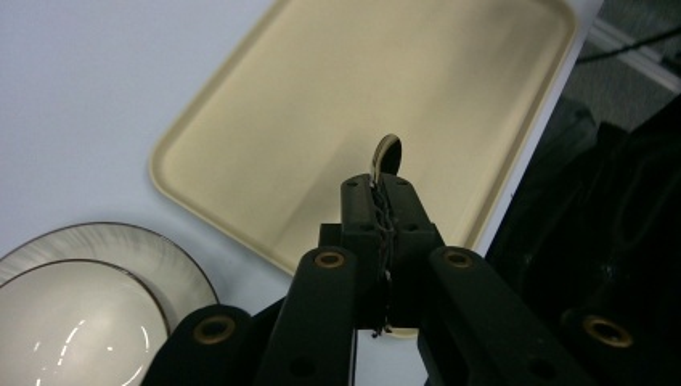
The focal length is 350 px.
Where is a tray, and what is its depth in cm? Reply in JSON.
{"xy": [346, 71], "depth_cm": 33.0}
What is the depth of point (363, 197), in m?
0.108
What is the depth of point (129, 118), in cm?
29.9
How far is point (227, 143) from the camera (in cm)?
30.0
